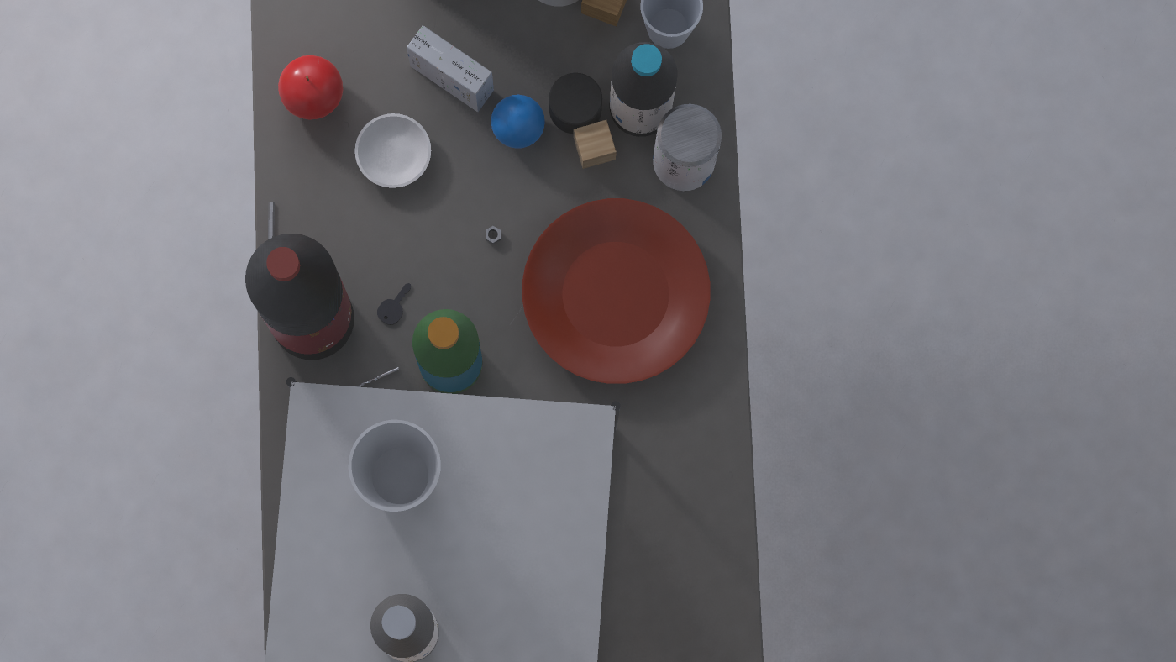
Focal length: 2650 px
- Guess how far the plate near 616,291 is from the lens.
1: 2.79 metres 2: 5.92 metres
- 1
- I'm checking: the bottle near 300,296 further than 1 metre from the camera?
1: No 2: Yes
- 2
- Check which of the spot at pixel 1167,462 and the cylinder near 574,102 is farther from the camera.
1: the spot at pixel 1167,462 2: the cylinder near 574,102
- 1
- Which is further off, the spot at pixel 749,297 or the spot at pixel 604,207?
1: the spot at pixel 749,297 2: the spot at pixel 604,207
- 1
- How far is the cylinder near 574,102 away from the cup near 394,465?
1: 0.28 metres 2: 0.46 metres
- 2
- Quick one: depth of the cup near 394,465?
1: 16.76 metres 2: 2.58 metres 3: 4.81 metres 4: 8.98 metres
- 2
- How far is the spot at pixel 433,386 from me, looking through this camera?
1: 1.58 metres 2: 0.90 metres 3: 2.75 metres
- 3
